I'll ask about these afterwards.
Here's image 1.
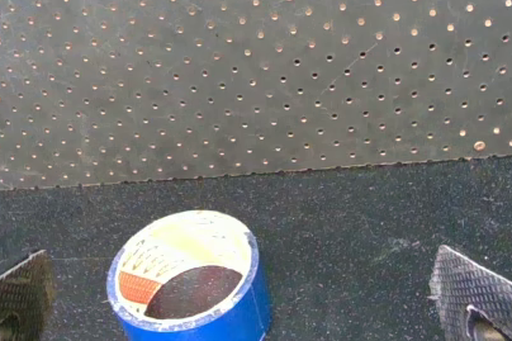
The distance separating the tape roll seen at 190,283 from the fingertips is 20.8 cm.
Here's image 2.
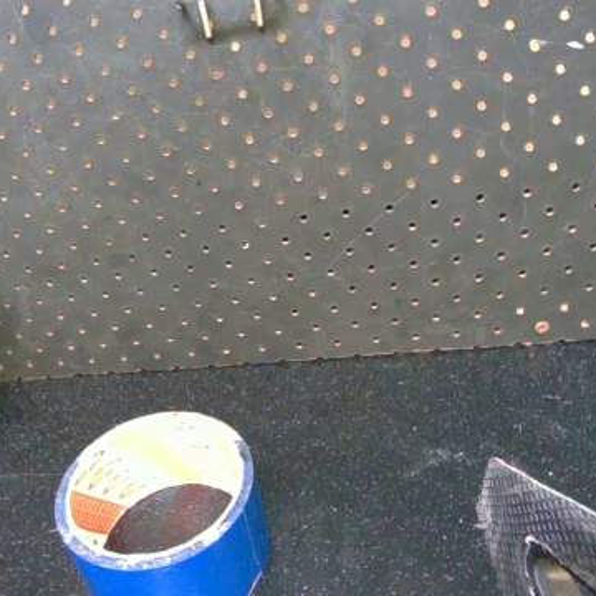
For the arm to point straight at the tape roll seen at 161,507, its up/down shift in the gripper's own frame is 15.9 cm down.
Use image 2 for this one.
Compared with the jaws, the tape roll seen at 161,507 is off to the left.
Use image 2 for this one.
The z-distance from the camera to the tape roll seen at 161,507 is 28.8 cm.
